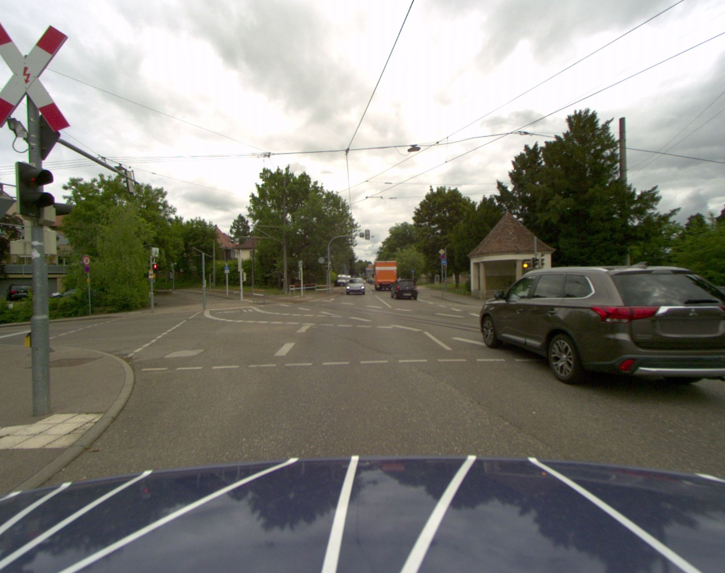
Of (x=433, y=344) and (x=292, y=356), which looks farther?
(x=433, y=344)

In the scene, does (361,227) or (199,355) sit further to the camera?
(361,227)

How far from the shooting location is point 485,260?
77.2 feet

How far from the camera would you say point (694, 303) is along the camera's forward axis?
3.46 metres

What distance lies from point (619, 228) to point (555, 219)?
346cm

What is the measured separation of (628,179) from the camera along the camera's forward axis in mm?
22039

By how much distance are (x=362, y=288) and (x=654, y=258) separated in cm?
7939

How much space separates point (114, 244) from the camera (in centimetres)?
2181

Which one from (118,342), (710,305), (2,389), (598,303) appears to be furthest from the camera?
(118,342)

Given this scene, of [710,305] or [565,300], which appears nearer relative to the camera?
[710,305]

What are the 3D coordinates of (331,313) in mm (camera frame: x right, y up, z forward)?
(-1557, -1296, 16752)

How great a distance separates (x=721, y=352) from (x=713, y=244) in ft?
95.4

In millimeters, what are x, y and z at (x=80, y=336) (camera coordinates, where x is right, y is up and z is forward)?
(-10654, -1882, 12855)

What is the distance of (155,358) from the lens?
330 inches

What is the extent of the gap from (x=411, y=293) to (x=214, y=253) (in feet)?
166

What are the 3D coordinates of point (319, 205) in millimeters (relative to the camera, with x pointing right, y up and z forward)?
(-4270, 7933, 33499)

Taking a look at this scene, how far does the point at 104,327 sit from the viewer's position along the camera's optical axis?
15.1 m

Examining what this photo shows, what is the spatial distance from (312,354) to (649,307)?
240 inches

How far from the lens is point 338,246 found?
40601 mm

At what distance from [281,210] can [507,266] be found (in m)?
24.0

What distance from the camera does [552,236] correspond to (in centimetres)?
2490

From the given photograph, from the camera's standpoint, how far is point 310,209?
32349mm

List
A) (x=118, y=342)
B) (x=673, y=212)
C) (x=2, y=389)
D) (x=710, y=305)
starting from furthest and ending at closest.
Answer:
(x=673, y=212) > (x=118, y=342) > (x=2, y=389) > (x=710, y=305)
